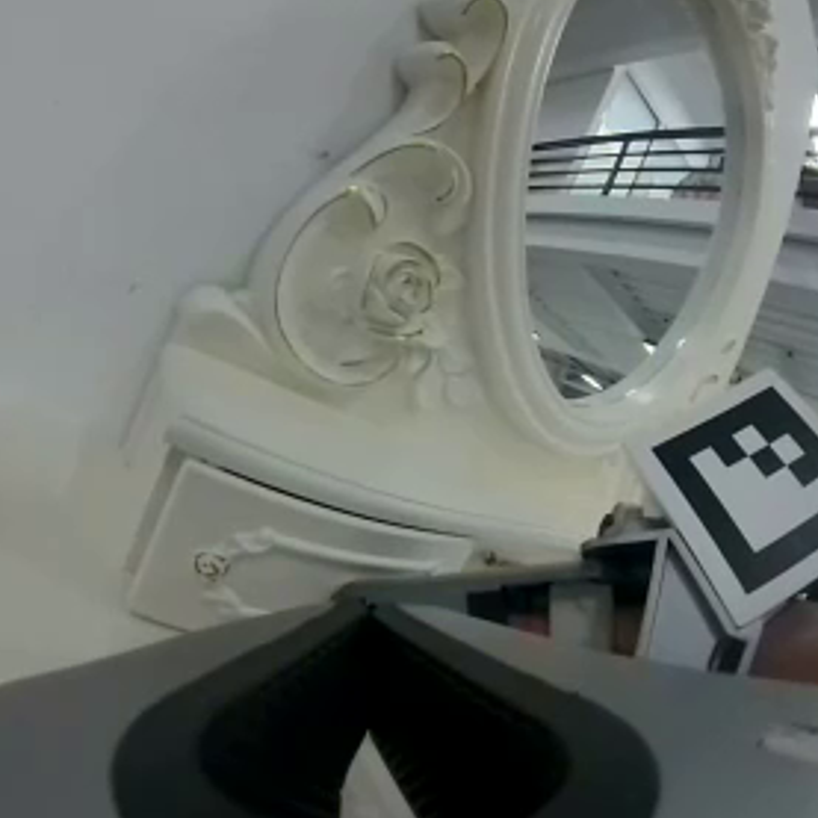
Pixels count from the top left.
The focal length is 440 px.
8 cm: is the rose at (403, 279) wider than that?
no
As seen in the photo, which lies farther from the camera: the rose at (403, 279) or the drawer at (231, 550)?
rose
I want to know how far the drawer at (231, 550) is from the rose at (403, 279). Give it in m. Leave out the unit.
0.200
